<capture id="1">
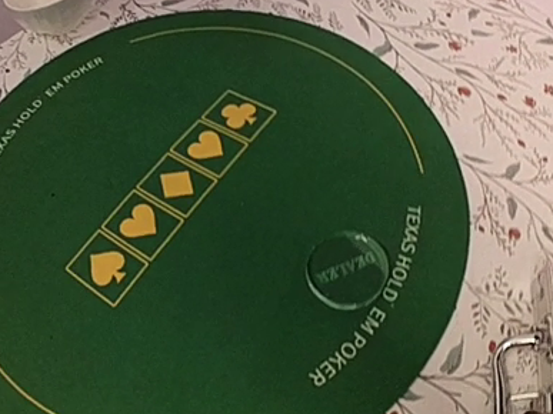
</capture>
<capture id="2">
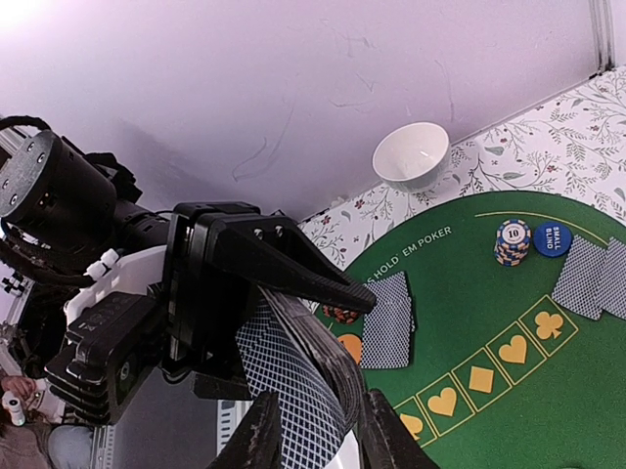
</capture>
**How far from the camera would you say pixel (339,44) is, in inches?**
about 16.9 inches

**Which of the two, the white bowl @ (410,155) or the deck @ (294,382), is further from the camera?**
the white bowl

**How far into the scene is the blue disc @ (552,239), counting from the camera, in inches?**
about 12.5 inches

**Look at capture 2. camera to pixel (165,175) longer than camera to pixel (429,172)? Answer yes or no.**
yes

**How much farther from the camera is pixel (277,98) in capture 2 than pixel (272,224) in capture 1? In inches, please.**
4.4 inches

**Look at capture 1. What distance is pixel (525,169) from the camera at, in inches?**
about 16.0 inches

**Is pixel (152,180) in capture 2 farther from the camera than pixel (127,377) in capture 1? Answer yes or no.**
yes

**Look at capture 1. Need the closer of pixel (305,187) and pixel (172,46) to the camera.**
pixel (305,187)

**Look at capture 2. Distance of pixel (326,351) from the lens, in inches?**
about 4.2 inches

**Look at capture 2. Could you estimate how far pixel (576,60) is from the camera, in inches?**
about 16.8 inches

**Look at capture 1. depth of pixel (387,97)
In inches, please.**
about 17.7 inches

